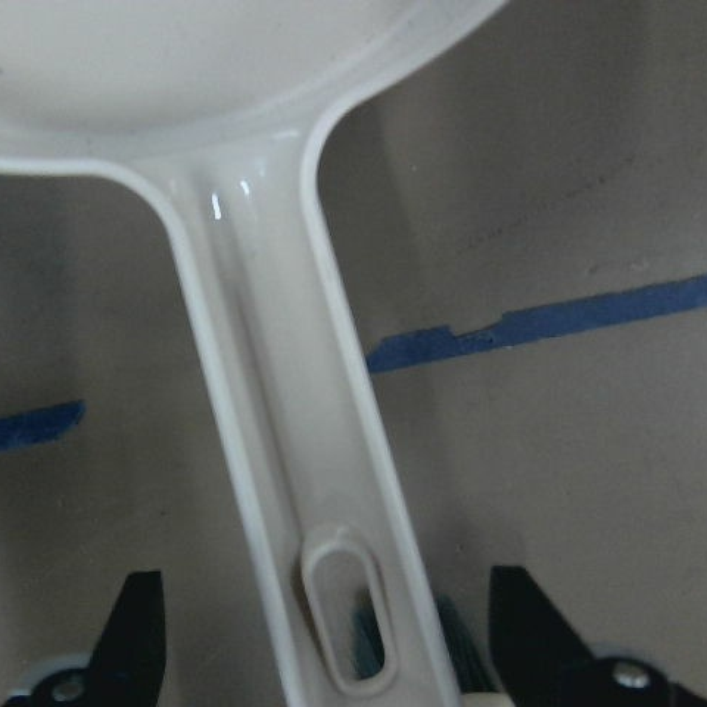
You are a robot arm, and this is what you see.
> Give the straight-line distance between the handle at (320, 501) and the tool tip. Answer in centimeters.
3.9 centimeters.
